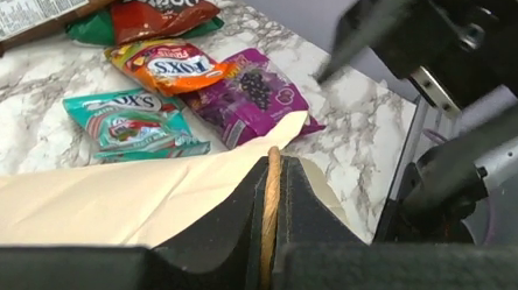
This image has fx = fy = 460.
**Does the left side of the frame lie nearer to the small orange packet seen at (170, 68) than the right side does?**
Yes.

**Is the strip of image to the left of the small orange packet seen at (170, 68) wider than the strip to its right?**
No.

